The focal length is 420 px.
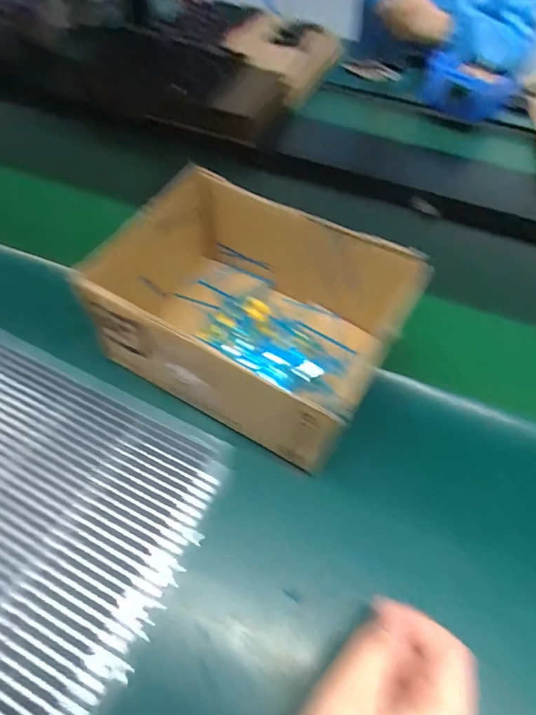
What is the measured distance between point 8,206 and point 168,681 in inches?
23.63

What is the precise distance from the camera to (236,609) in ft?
0.90

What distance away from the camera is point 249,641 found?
0.883 feet

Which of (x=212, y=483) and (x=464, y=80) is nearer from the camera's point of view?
(x=212, y=483)

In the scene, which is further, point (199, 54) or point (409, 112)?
point (409, 112)

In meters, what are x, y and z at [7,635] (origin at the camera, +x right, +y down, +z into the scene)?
(-0.151, 0.161, 0.245)

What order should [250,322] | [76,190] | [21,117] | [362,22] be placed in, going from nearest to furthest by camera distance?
[250,322] < [76,190] < [21,117] < [362,22]

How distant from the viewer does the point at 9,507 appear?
0.29 metres

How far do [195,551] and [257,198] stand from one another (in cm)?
25.7

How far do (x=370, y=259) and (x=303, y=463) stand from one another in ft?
0.51

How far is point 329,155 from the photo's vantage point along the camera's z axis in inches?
29.09

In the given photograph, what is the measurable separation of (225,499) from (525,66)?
1.34m

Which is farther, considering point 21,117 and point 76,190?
point 21,117

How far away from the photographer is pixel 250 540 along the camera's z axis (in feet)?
0.95

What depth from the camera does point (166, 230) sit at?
1.069 ft

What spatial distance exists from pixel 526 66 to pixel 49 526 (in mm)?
1403

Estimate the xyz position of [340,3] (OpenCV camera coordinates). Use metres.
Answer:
(0.189, -0.927, 1.099)

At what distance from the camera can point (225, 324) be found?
13.50 inches

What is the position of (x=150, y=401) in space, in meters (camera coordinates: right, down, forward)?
(-0.095, 0.036, 0.342)

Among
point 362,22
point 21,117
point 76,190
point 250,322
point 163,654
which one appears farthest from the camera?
point 362,22

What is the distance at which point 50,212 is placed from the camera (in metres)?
0.58

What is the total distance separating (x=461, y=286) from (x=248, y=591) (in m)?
0.58

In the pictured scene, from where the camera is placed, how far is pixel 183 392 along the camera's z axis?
0.33m
